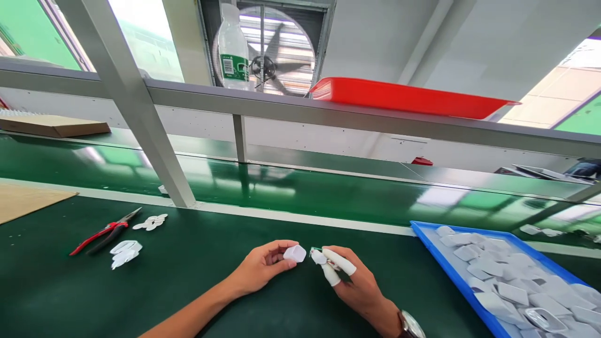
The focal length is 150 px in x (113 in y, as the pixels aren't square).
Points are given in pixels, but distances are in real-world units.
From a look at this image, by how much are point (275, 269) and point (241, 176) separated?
0.76 meters

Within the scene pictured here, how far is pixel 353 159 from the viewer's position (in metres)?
1.19

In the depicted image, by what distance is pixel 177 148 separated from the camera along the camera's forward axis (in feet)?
2.82

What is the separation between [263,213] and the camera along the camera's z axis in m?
0.49

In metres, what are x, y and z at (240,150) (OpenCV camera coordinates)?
(-0.336, -0.141, 0.812)

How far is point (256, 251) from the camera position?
0.30 metres

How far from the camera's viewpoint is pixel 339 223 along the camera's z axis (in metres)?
0.45

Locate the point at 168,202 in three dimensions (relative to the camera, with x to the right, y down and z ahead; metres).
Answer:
(-0.459, 0.152, 0.509)

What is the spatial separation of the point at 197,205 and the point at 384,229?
63.6cm

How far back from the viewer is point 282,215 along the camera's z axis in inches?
19.02

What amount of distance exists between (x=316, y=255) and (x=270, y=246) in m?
0.10

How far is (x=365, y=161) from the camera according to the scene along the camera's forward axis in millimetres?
1210

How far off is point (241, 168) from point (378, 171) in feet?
3.55

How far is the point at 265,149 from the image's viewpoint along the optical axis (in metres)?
1.51

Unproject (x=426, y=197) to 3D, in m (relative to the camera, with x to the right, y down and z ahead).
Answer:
(2.613, 0.779, 3.074)

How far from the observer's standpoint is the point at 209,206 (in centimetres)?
50.7
